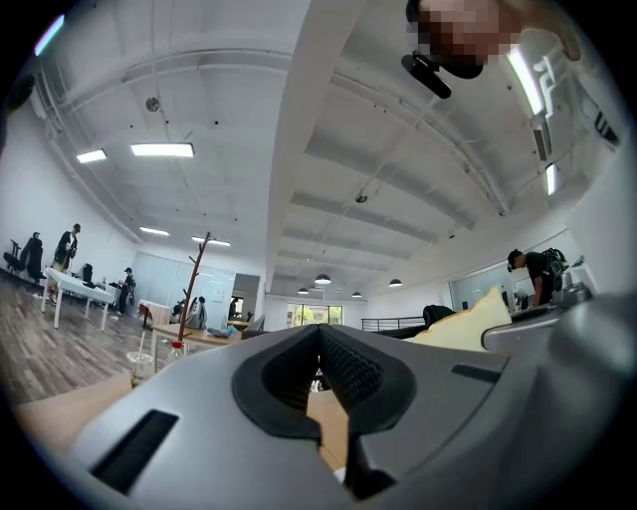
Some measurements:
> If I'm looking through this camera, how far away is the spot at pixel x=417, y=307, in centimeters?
around 548.6 centimeters
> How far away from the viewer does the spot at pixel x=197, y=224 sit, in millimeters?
around 4550 millimeters
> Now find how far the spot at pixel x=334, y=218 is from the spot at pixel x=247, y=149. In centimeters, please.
around 287.2 centimeters
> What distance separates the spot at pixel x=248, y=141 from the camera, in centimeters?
around 219.1 centimeters
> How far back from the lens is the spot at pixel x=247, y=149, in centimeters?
around 234.5 centimeters
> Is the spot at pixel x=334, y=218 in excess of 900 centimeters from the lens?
no
